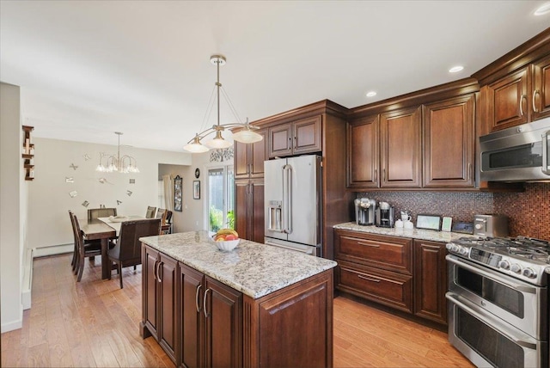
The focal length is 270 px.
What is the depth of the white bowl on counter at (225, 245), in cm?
211.3
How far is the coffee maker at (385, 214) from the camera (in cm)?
332.8
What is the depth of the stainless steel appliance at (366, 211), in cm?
338.1
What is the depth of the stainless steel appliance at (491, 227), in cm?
259.6
